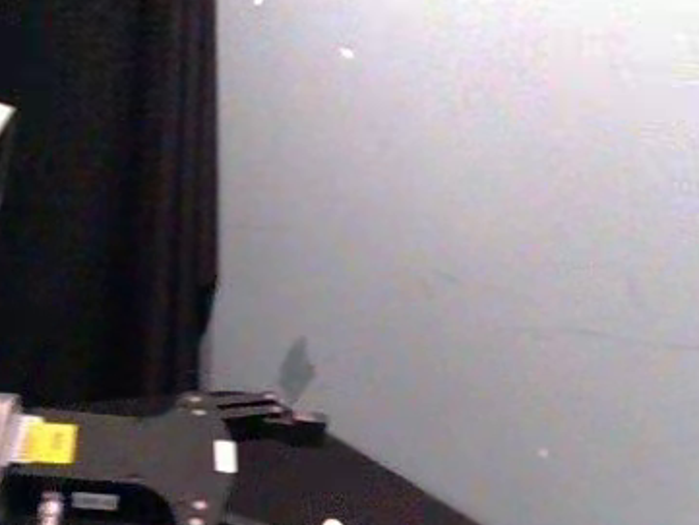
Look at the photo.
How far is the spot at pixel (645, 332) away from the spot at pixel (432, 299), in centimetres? Estimated: 19.6 cm.
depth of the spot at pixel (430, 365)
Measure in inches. Somewhere near 25.5 in.
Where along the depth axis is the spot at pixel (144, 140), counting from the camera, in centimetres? The depth is 95.1 cm.
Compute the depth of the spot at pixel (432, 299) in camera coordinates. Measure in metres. The spot at pixel (432, 299) sits about 0.645 m away.
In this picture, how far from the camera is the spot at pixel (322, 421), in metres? Close to 0.380 m.
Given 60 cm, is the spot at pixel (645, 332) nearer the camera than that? yes
